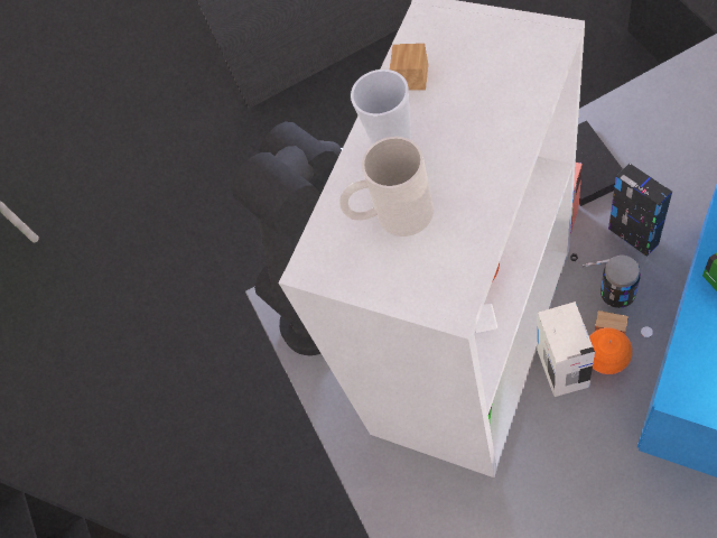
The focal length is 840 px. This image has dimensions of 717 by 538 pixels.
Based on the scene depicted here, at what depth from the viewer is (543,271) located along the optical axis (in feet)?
5.232

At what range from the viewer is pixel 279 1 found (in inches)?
110.58

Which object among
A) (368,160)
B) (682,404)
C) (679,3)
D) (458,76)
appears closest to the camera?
(368,160)

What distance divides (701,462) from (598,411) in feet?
0.616

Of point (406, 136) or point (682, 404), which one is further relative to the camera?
point (682, 404)

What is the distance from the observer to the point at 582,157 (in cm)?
168.0

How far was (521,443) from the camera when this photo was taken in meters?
1.470

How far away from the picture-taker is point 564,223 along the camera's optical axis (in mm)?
1509

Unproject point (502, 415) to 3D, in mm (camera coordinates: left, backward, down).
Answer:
(-253, -1483, 257)

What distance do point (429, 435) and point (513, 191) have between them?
20.64 inches

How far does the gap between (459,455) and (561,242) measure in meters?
0.449

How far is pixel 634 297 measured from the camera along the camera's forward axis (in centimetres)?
153.3

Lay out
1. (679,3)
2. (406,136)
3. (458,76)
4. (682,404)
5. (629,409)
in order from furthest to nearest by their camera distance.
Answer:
(679,3), (629,409), (682,404), (458,76), (406,136)

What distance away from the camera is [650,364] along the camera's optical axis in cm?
149.1

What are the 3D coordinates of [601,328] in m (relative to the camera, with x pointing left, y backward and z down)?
(-0.426, -1.480, 0.105)

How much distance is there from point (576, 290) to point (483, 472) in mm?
388

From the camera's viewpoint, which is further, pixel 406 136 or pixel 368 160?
pixel 406 136

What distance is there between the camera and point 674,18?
8.728 feet

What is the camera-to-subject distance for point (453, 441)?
52.52 inches

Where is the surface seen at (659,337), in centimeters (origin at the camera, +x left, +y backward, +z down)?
(-53.9, -151.1, 12.3)

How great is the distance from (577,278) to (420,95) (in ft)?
2.167

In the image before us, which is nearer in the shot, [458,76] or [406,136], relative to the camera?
[406,136]

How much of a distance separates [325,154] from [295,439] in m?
1.330
